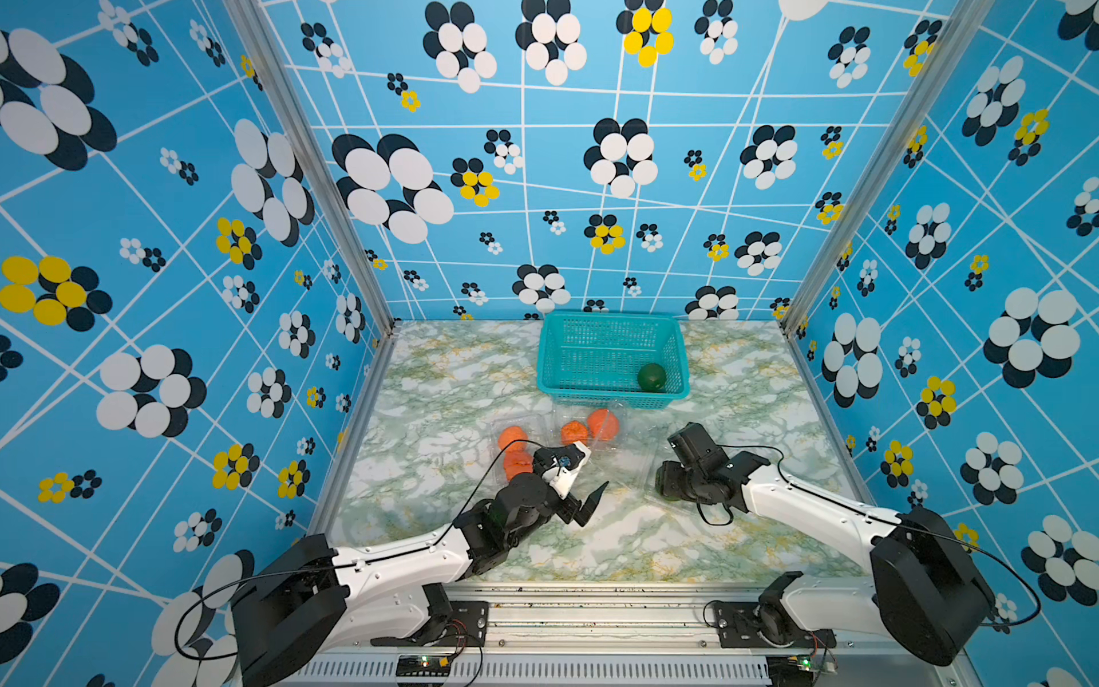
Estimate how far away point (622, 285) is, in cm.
117.3
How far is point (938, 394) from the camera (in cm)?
78.0
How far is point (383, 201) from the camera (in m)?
0.97
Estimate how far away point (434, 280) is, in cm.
115.2
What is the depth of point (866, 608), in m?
0.49
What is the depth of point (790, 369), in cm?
112.6
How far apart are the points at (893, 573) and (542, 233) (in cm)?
90.8
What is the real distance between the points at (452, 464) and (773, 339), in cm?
93.2
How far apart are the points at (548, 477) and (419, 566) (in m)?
0.25
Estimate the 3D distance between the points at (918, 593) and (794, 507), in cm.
14.0
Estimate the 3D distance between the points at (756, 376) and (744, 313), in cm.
22.9
